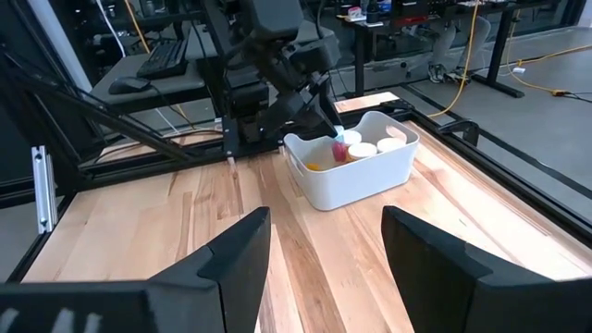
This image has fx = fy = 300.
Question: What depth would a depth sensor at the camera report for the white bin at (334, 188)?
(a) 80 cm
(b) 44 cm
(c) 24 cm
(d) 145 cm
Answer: (b)

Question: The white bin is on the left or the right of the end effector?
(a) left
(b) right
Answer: (b)

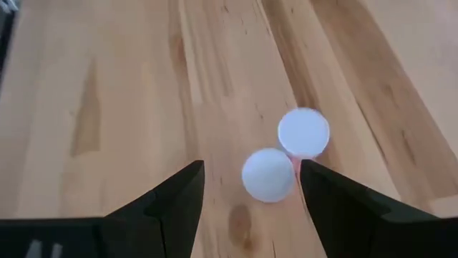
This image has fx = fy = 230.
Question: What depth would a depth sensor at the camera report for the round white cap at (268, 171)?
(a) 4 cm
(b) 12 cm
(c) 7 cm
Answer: (b)

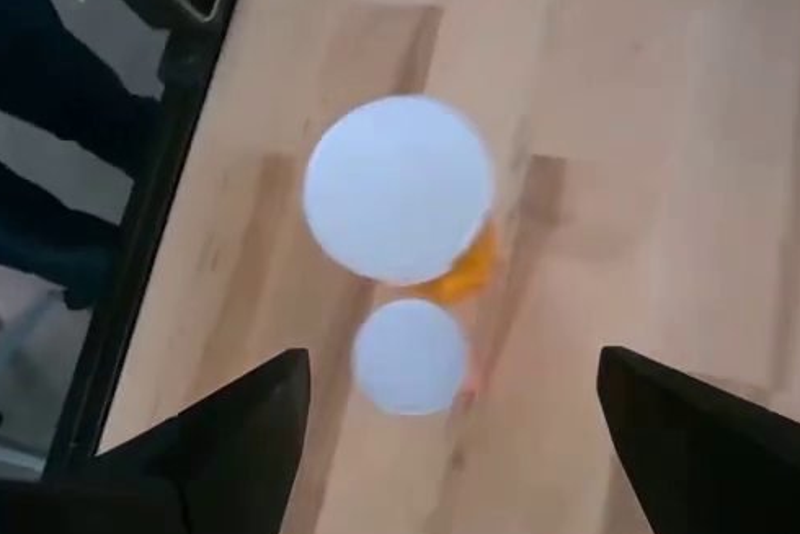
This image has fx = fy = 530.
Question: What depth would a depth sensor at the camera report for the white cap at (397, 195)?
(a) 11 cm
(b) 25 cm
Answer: (a)

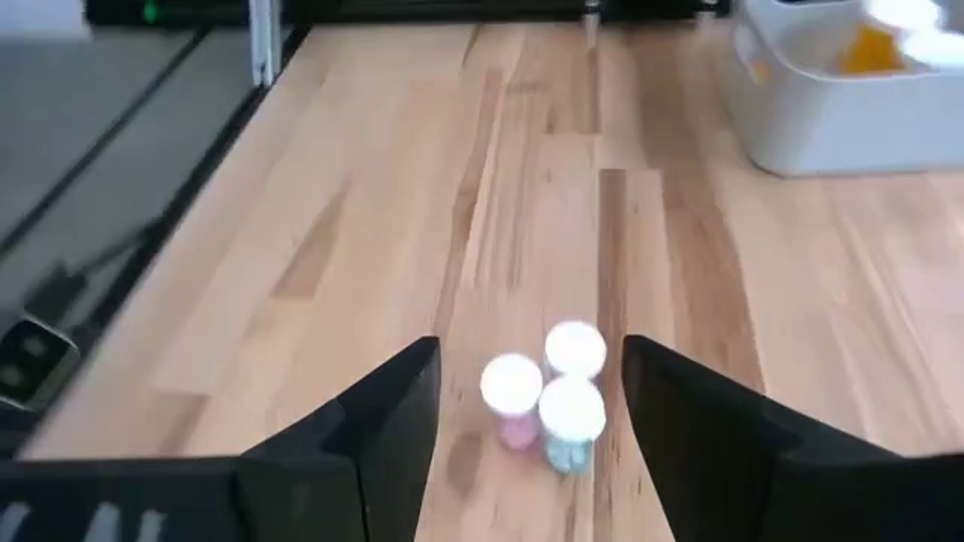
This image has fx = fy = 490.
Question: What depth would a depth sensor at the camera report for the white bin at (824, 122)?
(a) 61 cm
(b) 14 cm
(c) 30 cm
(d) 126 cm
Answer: (c)

